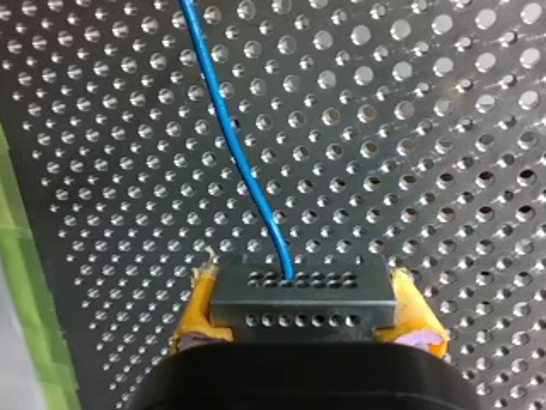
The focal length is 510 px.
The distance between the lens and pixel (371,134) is 28.2 cm.
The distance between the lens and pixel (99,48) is 31.7 cm.
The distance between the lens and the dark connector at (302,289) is 11.5 cm.
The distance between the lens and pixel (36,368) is 45.8 cm.
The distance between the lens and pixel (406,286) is 12.4 cm.
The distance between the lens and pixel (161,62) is 31.1 cm.
